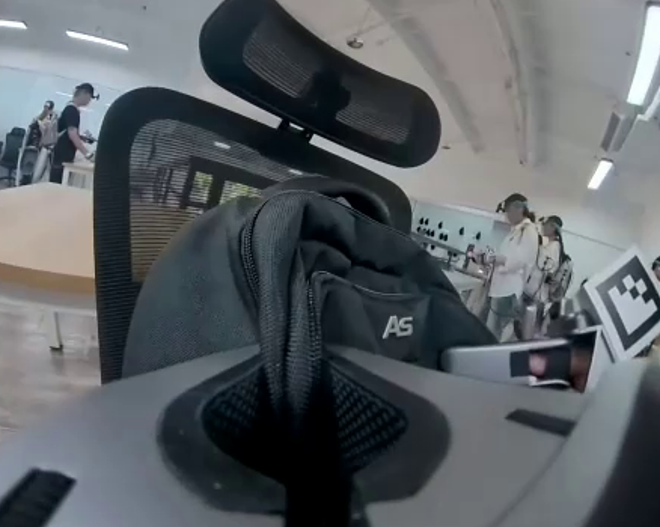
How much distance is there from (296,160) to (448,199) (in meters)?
6.733

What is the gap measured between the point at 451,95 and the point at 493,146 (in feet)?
6.957

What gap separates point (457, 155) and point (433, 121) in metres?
6.650

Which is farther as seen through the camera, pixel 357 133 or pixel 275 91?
pixel 357 133

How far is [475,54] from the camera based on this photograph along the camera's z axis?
7.052ft

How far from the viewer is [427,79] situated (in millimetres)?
3006

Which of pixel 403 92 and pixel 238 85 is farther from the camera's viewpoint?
pixel 403 92

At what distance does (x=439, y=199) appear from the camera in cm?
612.2

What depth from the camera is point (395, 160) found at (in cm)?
33.2

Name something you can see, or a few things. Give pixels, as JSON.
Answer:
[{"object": "bag", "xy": [368, 288]}]

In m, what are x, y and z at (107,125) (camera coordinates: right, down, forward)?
(-0.240, -0.146, 0.150)

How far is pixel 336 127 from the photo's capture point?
282mm

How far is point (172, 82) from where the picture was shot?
10.655ft

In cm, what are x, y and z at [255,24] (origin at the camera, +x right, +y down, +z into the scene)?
(-7.2, -26.0, 16.1)

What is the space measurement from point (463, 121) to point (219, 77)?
5.368m

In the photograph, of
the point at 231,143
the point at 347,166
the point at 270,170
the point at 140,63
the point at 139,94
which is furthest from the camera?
the point at 140,63

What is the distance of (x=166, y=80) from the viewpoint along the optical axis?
315.0 cm

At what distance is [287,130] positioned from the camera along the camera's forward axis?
31.8 cm
